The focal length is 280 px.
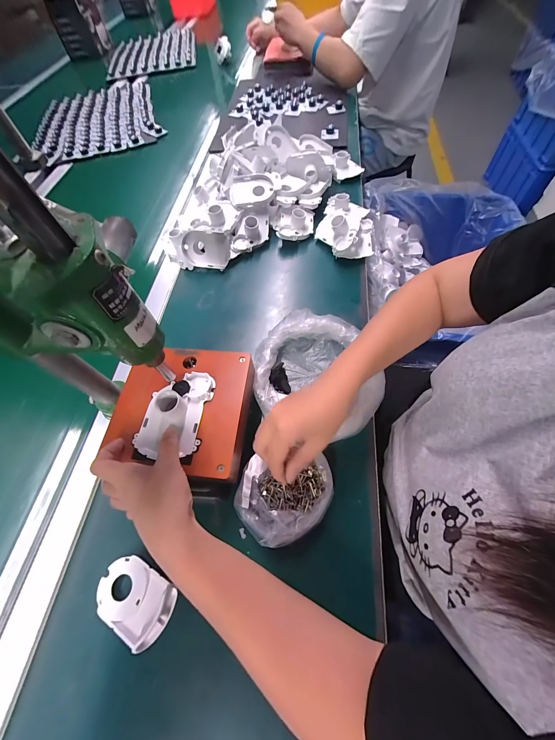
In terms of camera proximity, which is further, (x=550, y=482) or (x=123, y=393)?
(x=123, y=393)

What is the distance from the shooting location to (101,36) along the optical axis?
1.10 m

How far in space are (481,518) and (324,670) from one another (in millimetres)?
165

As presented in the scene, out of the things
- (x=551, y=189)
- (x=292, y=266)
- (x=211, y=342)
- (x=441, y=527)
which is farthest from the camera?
(x=551, y=189)

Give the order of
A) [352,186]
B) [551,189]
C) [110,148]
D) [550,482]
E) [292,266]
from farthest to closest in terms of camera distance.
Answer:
[551,189] > [110,148] > [352,186] > [292,266] > [550,482]

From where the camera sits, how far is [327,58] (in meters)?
0.76

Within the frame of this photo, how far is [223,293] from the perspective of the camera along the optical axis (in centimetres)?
49.6

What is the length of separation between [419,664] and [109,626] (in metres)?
0.29

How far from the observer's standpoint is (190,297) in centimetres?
49.5

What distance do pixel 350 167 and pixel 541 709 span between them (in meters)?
0.79

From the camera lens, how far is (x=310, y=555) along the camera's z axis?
296mm

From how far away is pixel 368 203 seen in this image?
774mm

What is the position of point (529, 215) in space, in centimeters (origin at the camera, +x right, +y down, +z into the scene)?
(110.9, -67.9, 122.8)

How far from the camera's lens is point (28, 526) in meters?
0.34

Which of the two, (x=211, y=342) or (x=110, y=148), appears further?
(x=110, y=148)

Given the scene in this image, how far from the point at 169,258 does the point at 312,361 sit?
35.6 cm

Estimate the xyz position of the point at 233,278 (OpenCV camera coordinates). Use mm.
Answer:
(-79, -167, 509)

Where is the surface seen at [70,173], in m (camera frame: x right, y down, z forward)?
(-0.578, -0.548, 0.778)

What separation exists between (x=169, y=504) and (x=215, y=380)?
0.475 ft

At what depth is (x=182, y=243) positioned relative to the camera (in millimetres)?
504

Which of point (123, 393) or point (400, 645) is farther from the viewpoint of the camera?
point (123, 393)

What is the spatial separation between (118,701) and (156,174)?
3.514 feet

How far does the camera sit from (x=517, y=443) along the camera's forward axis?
0.22 m
